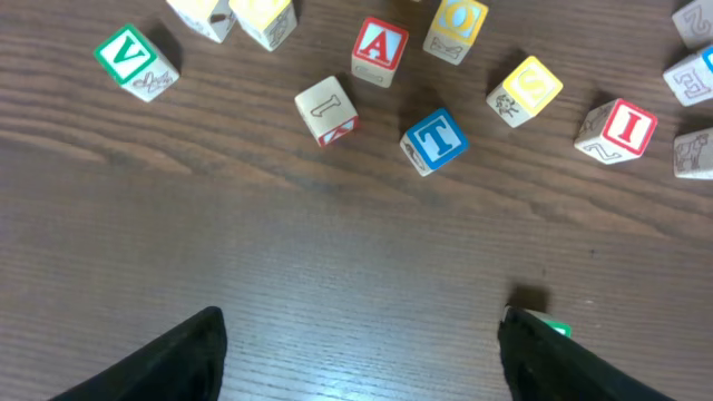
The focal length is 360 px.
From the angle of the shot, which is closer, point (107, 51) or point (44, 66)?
point (107, 51)

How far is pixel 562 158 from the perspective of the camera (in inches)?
10.19

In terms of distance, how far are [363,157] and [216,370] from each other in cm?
18.4

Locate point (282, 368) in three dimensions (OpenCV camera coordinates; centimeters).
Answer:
(-5.2, 11.4, 24.4)

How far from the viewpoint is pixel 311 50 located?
258 mm

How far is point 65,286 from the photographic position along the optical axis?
24.3cm

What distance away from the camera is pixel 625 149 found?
0.230 metres

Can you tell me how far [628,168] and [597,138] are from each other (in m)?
0.050

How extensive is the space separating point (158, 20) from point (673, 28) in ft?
1.239

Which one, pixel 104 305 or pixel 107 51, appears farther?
pixel 104 305

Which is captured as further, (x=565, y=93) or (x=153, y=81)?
(x=565, y=93)

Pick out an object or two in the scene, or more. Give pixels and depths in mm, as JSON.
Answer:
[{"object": "cube", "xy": [379, 49], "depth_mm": 229}]

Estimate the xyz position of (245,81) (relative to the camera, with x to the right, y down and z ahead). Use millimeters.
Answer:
(-81, -84, 255)

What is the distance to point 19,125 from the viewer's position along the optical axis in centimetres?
24.9

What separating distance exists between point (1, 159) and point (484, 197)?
1.101ft

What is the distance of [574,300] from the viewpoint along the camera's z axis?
9.96 inches

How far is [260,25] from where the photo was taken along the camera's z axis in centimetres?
22.7

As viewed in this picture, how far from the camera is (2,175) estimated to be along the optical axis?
0.246m
